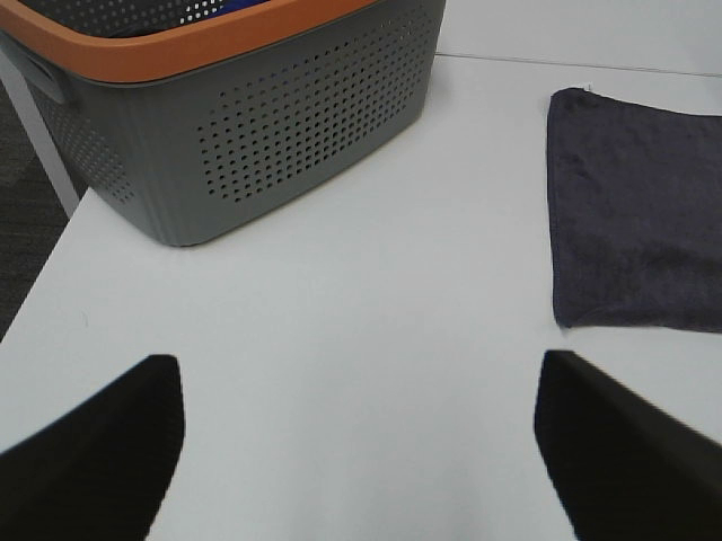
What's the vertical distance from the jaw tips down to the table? The tool tip's height over the table is 25.0 centimeters.
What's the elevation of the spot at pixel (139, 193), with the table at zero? Measured up from the table, the spot at pixel (139, 193) is at 6.6 centimeters.
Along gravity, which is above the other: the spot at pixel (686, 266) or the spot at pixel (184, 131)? Of the spot at pixel (686, 266) and the spot at pixel (184, 131), the spot at pixel (184, 131) is higher.
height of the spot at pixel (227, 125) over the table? Measured up from the table, the spot at pixel (227, 125) is at 11.7 centimeters.
